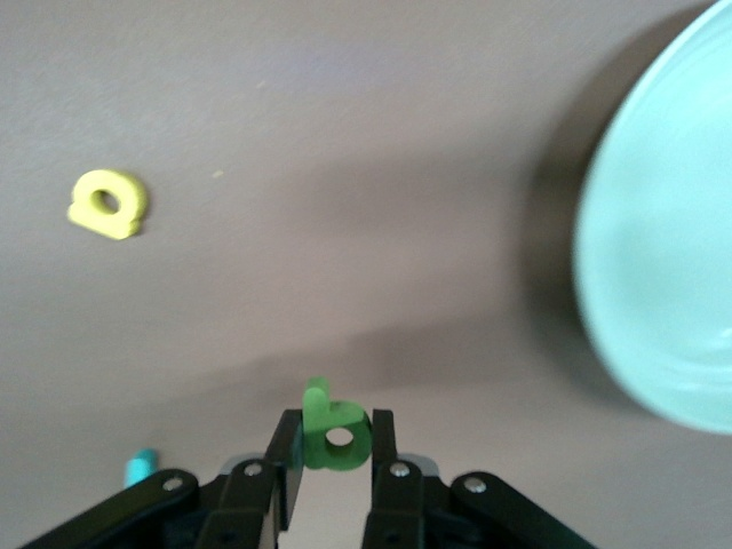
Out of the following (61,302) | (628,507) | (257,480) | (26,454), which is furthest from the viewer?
(628,507)

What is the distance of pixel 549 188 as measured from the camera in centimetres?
19.3

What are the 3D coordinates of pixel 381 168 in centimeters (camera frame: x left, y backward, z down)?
(-0.5, -18.7, -4.5)

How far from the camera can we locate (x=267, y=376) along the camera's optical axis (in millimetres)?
211

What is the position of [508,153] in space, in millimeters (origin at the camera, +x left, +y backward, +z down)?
(-59, -188, -52)

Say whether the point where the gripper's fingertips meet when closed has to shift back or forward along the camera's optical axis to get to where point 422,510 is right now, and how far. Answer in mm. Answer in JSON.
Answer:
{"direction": "back", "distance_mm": 63}

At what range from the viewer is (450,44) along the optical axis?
175 millimetres

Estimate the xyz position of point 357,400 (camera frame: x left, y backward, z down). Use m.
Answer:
(0.006, -0.218, 0.061)

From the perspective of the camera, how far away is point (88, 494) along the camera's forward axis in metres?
0.224

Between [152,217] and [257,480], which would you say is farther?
[152,217]

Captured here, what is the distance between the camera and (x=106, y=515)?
99 mm

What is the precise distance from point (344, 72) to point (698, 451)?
0.878 ft

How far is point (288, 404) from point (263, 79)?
5.77 inches

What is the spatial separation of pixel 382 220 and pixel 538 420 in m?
0.133

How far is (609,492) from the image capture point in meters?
0.244

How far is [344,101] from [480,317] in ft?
0.374

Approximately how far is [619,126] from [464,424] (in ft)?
0.500

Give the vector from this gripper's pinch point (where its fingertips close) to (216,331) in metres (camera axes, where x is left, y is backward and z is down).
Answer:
(0.059, -0.039, -0.035)

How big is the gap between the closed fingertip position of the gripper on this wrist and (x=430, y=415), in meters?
0.073

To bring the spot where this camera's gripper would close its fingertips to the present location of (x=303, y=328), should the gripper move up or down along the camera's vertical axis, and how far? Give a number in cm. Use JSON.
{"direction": "up", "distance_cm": 3.5}

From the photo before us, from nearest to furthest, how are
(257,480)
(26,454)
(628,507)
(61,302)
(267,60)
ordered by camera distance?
(257,480), (267,60), (61,302), (26,454), (628,507)

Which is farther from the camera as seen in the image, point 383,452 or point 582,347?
point 582,347

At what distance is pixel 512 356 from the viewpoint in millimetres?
216

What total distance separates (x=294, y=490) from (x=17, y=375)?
0.154 metres

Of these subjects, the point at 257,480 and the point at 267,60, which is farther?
the point at 267,60

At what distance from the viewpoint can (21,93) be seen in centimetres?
17.1

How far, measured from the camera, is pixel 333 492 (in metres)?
0.233
